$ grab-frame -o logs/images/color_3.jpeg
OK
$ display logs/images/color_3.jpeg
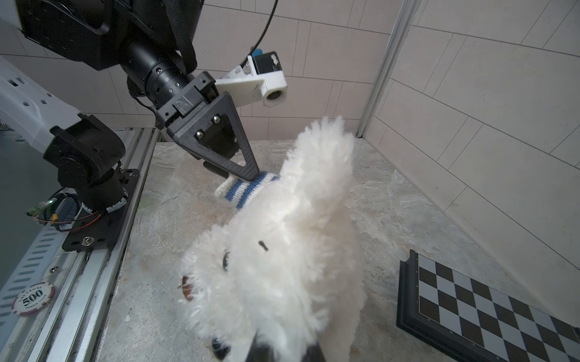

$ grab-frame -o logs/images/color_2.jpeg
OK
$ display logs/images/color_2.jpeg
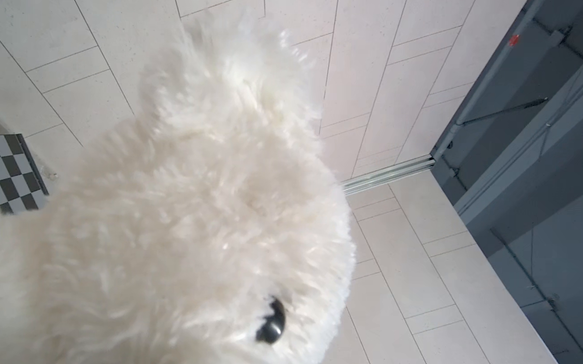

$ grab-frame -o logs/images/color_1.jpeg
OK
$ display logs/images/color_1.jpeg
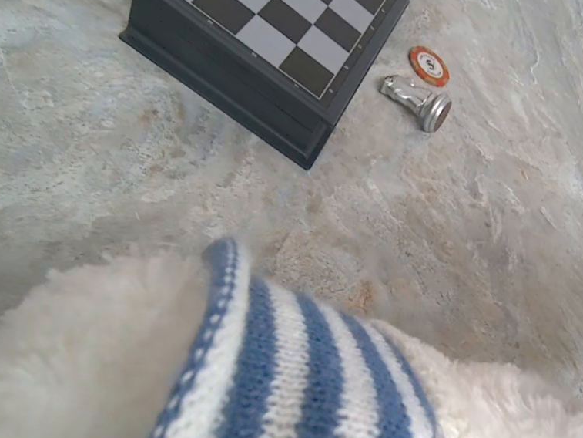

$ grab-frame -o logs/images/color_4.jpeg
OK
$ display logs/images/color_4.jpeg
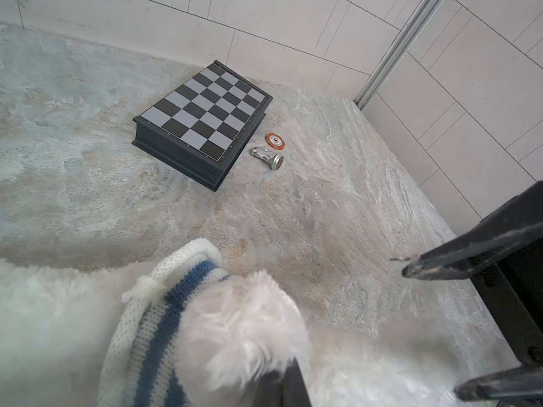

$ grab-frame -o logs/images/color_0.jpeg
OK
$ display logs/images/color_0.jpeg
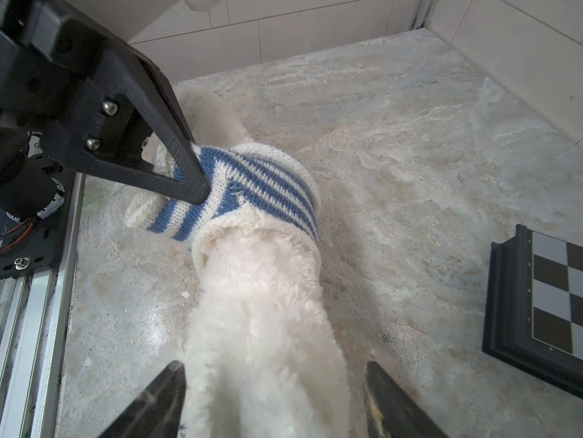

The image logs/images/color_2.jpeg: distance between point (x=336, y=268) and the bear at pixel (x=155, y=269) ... 5.8 centimetres.
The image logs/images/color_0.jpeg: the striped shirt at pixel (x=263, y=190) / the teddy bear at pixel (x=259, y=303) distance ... 5.9 centimetres.
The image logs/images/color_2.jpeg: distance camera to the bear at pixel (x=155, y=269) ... 7.1 centimetres.
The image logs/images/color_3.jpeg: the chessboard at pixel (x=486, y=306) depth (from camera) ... 31.8 centimetres.
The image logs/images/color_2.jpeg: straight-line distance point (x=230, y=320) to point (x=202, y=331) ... 0.8 centimetres.
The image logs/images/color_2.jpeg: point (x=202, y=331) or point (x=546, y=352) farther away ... Point (x=546, y=352).
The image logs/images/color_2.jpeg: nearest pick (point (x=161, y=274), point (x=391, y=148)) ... Point (x=161, y=274).
